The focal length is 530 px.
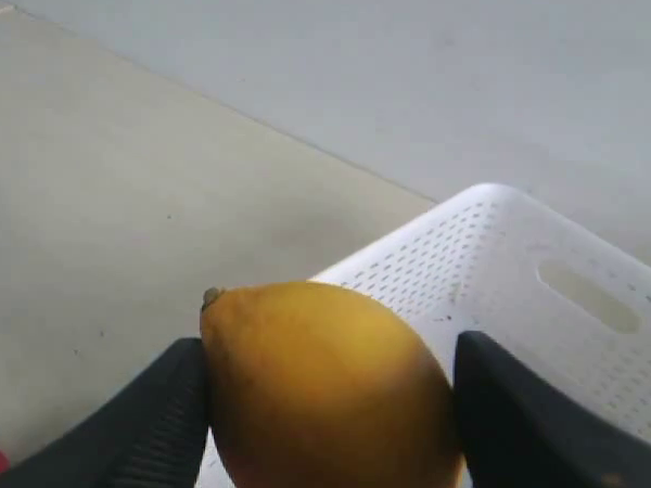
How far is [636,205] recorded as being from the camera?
1.073 feet

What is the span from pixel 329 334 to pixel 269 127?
0.386 metres

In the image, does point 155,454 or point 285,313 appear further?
point 285,313

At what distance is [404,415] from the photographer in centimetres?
10.0

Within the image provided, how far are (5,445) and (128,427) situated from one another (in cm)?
22.8

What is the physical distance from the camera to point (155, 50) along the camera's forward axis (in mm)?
518

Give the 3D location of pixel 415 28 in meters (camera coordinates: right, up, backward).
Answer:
(0.058, 0.141, -0.347)

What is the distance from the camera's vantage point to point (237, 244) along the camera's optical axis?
0.364 metres

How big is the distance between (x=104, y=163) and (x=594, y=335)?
0.357 meters

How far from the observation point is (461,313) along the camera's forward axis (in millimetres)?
328

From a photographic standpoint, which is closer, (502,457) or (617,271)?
(502,457)

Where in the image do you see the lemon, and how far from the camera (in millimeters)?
(323, 367), 100 millimeters

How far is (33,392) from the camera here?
28.1cm

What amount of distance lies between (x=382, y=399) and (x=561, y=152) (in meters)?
0.286

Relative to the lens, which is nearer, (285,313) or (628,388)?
(285,313)

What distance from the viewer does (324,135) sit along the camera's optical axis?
44.0 centimetres

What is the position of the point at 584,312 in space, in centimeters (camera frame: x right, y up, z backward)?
(13.0, -3.5, -27.4)

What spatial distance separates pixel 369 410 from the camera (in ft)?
0.320
